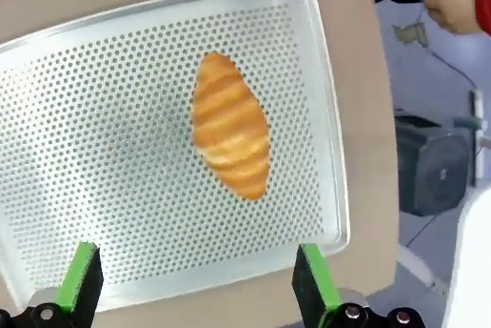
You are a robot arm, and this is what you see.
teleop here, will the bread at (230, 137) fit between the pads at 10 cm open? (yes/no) Yes.
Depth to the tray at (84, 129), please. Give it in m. 0.333 m.
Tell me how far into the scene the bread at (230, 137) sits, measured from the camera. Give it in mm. 302 mm.
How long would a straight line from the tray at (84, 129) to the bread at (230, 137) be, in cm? 14.7 cm.
